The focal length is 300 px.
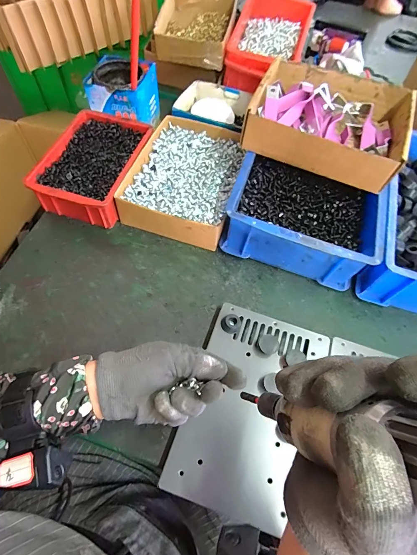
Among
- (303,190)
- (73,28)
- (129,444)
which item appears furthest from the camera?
(73,28)

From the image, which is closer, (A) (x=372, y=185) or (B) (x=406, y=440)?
(B) (x=406, y=440)

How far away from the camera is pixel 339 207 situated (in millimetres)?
476

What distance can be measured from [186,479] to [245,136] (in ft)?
1.45

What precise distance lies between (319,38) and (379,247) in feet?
1.77

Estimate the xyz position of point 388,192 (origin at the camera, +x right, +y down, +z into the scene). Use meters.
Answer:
(0.252, -0.116, 0.439)

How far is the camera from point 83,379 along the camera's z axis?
260 millimetres

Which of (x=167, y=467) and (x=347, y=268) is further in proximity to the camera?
(x=347, y=268)

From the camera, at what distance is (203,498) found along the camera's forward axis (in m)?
0.28

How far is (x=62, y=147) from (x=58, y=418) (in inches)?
16.42

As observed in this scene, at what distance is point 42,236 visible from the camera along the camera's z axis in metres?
0.46

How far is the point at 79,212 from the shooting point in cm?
45.7

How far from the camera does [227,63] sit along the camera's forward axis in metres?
0.61

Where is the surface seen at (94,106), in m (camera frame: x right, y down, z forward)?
(-0.197, -0.291, 0.537)

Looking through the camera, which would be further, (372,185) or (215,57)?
(215,57)

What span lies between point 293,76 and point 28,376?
578mm

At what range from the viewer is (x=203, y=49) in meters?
0.60

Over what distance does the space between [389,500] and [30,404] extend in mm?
275

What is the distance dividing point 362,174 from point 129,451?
46.1cm

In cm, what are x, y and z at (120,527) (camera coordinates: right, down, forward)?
(-10.1, 28.7, 31.6)

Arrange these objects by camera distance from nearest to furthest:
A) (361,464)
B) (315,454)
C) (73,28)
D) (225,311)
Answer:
1. (361,464)
2. (315,454)
3. (225,311)
4. (73,28)

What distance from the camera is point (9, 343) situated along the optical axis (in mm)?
369

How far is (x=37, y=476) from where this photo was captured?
23.7 cm
